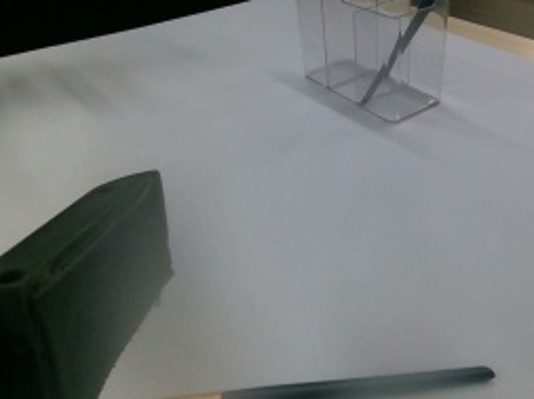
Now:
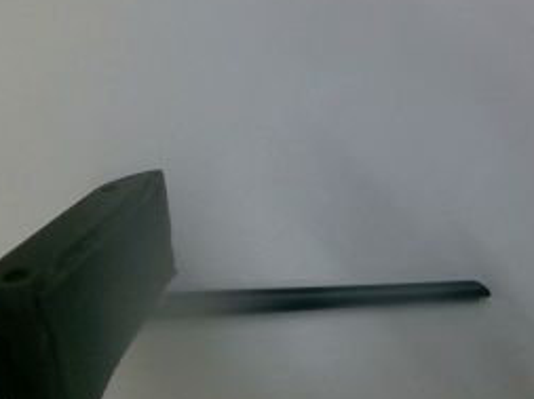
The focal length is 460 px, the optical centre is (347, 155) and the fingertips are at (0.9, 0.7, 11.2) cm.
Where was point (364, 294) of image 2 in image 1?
[374, 383]
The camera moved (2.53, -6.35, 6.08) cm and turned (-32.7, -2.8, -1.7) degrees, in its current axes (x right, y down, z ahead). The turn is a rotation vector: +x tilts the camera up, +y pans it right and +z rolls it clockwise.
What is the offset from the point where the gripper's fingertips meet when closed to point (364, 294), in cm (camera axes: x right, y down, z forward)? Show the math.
In image 1: (374, 383)
Lens distortion: small
Without the rotation = (374, 383) rotated by (32.7, 2.8, 1.7) degrees = (391, 105)
Shift in y = 105 - 294 = -189 px
Pixels from centre = 105 - 155 = -50 px
Depth = (focal length · move down - pixels from centre · move ahead) / shift = (460 · (-6.35) - (-50) · 6.08) / (-189) = (-2921 - (-304)) / (-189) = -2617 / (-189) = 13.8 cm
Right of the camera = (x - centre x) · depth / focal length = (364 - 347) · 13.8 / 460 = 0.5 cm
Down from the camera = (y - centre y) · depth / focal length = (294 - 155) · 13.8 / 460 = 4.2 cm
Offset = (right, down, depth) - fingertips = (0.5, 4.2, 13.8) - (0.9, 0.7, 11.2) = (-0.4, 3.5, 2.6) cm
If I closed now, would that point be between the fingertips? no
